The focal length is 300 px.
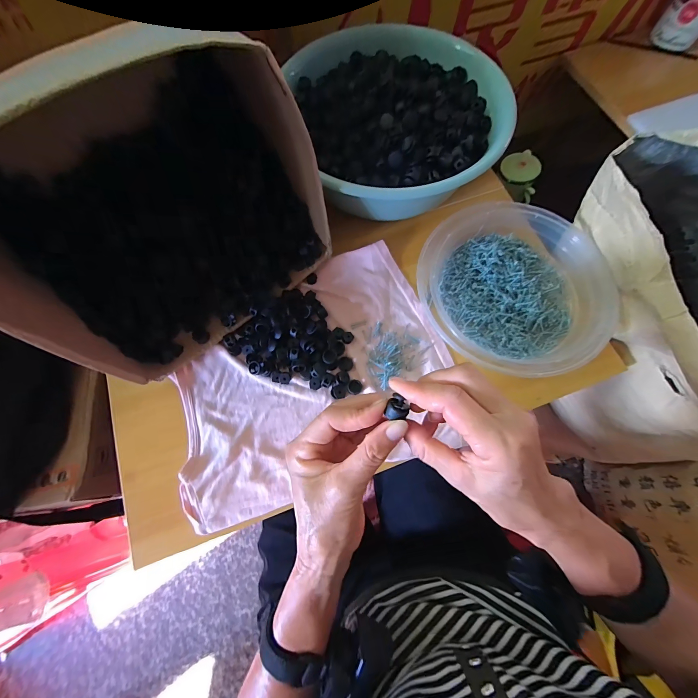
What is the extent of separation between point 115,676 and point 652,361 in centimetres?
118.6

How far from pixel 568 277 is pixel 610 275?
0.045 meters

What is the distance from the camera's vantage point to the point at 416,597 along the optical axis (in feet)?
1.022

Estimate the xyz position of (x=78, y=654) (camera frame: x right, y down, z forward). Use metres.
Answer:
(-0.625, 0.704, 0.701)

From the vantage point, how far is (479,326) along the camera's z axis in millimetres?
368

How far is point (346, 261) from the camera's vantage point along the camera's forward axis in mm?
406

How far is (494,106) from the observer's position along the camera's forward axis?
391mm

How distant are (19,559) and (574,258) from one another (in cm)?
97.1

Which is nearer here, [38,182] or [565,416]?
[38,182]

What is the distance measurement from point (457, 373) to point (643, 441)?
1.315ft

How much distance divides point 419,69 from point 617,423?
533 mm

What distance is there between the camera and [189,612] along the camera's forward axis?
72.6 centimetres

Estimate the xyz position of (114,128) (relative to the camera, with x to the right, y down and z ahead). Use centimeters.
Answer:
(-23.2, -21.8, 30.0)

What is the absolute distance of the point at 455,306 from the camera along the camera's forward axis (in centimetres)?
37.9

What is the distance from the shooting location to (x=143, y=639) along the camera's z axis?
27.80 inches

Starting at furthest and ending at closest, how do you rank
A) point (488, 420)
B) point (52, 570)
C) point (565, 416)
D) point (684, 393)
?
point (52, 570) > point (565, 416) > point (684, 393) > point (488, 420)

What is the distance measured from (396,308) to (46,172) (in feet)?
1.240

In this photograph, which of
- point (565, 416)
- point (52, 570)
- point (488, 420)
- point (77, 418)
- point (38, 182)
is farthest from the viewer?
point (52, 570)

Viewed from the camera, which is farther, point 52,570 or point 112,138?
point 52,570

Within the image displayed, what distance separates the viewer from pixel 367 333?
379 millimetres

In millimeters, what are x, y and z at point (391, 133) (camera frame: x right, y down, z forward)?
(46, -233, 329)

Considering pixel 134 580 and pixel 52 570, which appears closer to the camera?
pixel 52 570

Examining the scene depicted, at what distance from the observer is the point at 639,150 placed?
36.1 cm
